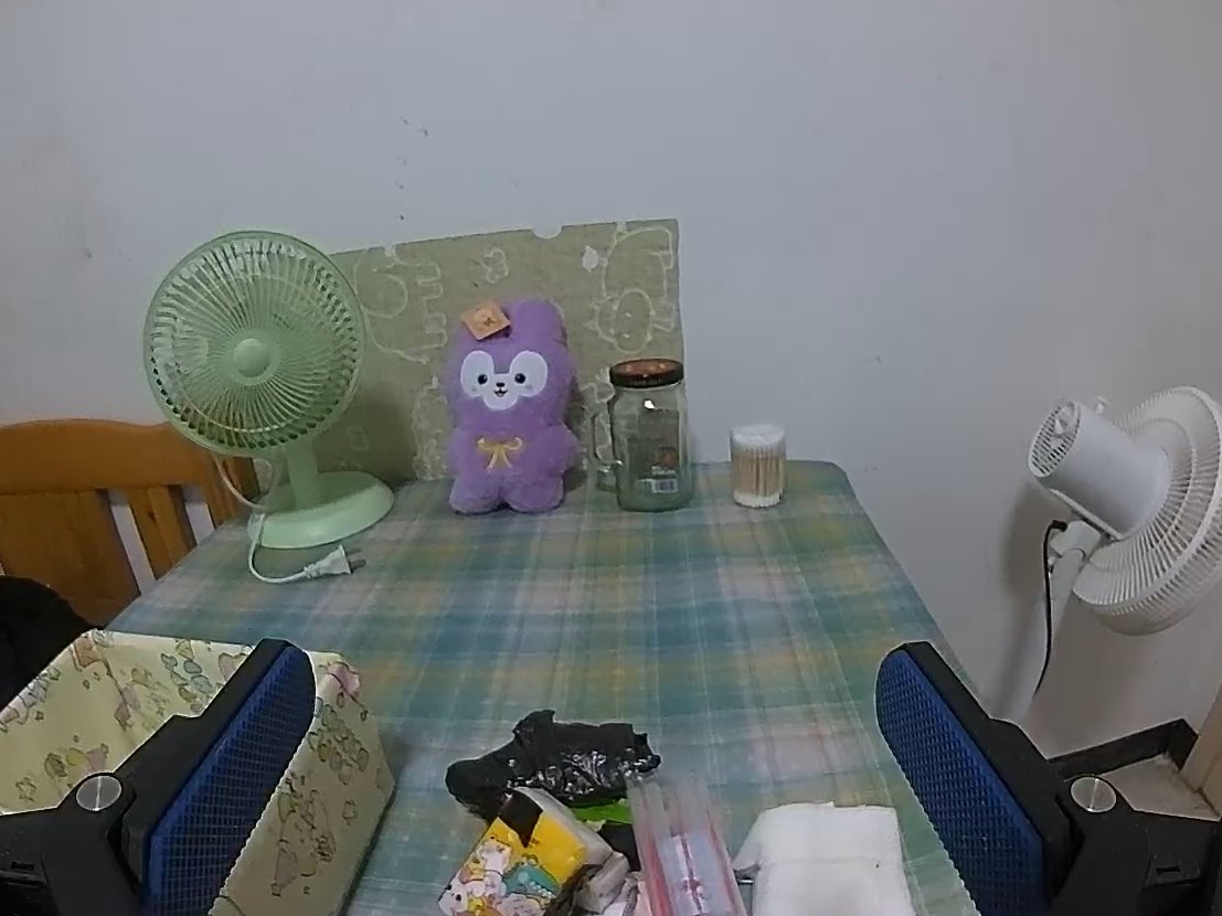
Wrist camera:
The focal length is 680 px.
How long does the plush toy measure from end to end, in metres? Roughly is fine. Answer in JSON.
Answer: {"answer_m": 0.22}
Compute the depth of the tissue packet in camera coordinates. Give it in metres. Roughly is fine. Answer in JSON.
Answer: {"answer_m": 0.24}
How wide must the gripper open to fit around the plush toy, in metres? Roughly is fine. Answer in JSON.
Answer: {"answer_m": 0.12}
Determine whether the crumpled plastic bag or the desk fan is closer to the camera. Answer in JSON.
Answer: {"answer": "crumpled plastic bag"}
Ranking the folded cloth and the plush toy by distance from the camera, which comes out farther? Answer in JSON.
Answer: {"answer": "plush toy"}
